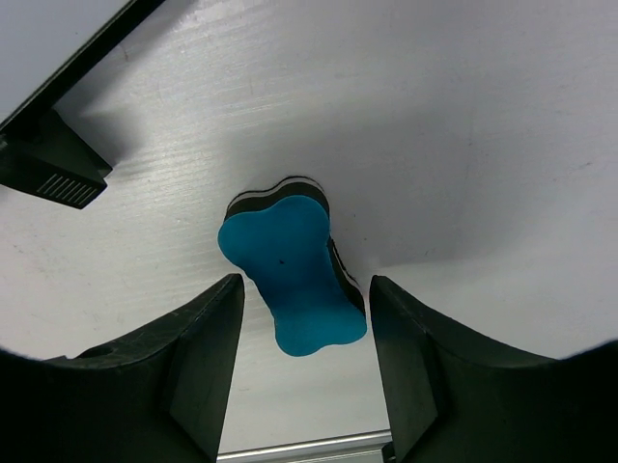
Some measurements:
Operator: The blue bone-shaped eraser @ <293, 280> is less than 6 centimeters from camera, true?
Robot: No.
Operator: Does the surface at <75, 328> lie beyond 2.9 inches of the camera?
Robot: Yes.
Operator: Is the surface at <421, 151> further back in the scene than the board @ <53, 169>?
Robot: Yes.
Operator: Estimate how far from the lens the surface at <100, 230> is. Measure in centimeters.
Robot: Approx. 14.8 centimeters.
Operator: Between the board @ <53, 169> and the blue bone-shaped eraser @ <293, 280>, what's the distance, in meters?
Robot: Approx. 0.080 meters.
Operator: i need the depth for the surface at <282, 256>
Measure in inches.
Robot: Approx. 5.1 inches.
